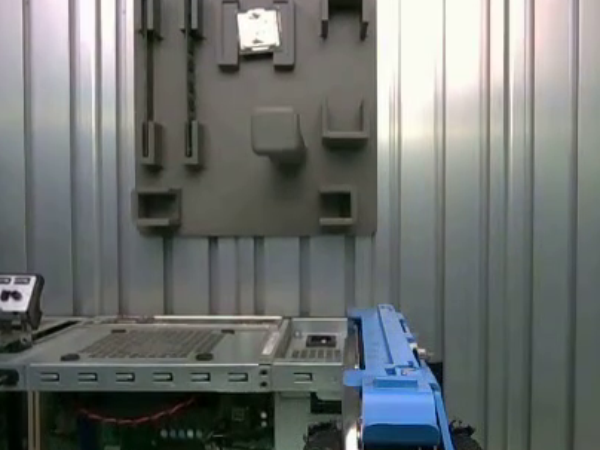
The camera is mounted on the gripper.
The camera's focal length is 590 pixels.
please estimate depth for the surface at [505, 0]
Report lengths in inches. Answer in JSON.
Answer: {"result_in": 20.0}
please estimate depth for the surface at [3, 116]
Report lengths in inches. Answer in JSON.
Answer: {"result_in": 20.9}
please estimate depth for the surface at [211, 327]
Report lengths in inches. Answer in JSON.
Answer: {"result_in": 18.0}
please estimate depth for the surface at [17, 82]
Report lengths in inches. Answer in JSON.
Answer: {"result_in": 20.9}
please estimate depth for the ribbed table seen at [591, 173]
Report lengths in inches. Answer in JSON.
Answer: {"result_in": 19.8}
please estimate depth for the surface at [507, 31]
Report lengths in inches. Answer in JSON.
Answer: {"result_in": 20.0}
